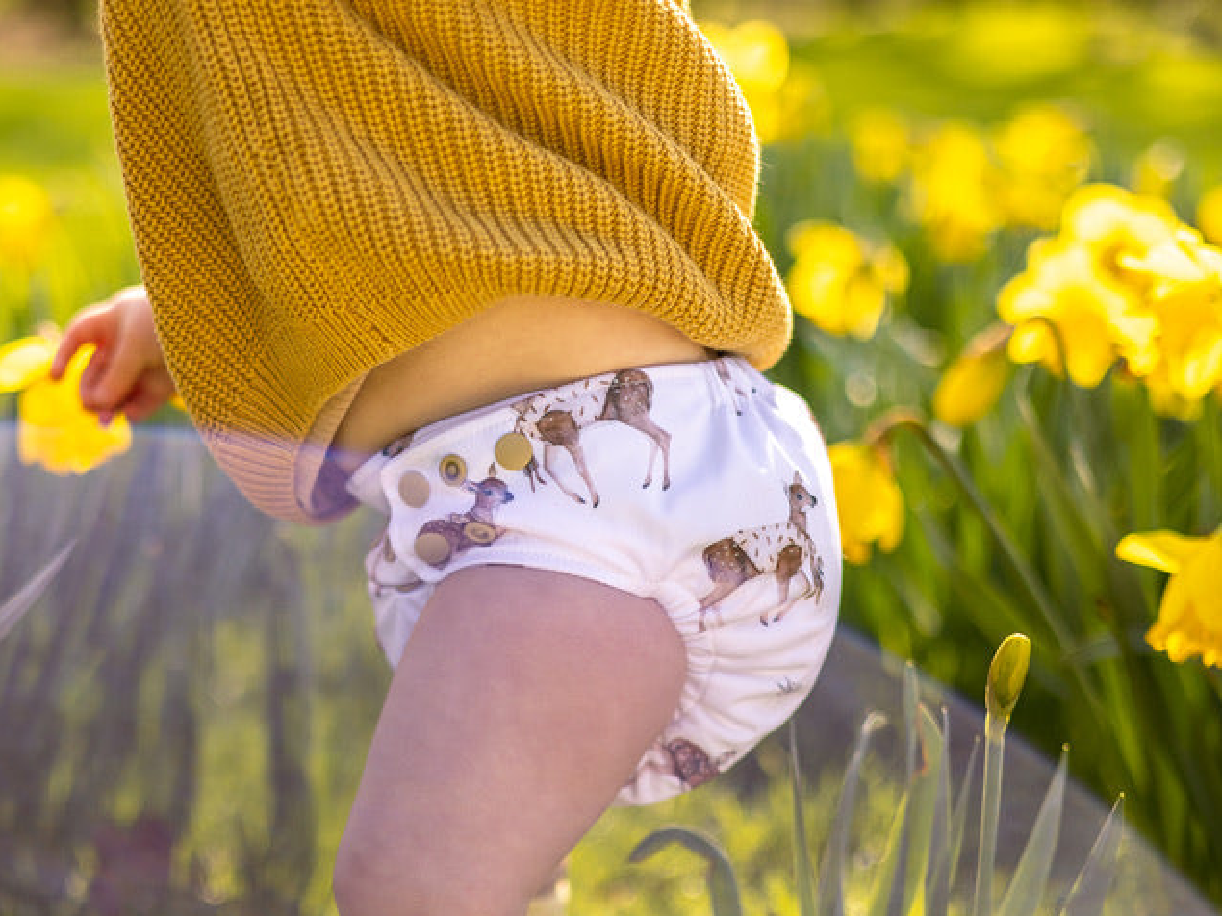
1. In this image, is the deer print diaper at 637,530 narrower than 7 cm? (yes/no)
no
